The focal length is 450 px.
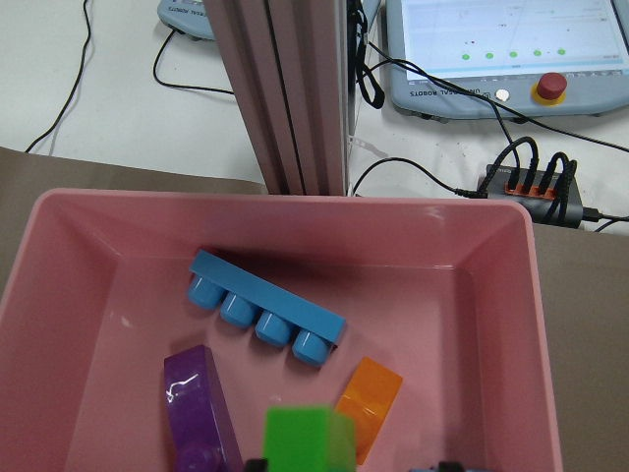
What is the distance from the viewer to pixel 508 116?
0.518 metres

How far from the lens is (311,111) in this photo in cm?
26.3

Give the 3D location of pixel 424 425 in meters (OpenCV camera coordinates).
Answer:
(0.077, 0.135, 0.322)

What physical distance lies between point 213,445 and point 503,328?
0.200 m

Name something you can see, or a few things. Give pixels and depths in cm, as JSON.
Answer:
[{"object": "long blue block", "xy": [265, 315], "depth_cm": 33.9}, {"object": "green block", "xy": [310, 438], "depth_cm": 16.0}, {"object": "aluminium post", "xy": [285, 88], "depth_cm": 24.8}, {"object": "pink box", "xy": [472, 315], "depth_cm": 35.0}]

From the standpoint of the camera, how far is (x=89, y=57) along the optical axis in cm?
65.4

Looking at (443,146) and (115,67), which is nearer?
(443,146)

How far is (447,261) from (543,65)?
33.4cm

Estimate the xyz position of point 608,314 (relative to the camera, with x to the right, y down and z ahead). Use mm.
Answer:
(223, 61, 345)

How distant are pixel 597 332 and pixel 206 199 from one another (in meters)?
0.302

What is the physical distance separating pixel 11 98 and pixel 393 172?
1.772ft

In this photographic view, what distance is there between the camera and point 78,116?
60.9cm

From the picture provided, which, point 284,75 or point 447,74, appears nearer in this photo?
point 284,75

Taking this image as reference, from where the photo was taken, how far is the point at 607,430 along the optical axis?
12.32 inches

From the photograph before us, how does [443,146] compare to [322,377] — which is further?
[443,146]

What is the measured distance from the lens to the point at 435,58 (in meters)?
0.560

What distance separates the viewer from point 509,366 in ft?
0.932

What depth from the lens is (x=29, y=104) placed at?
0.626 m
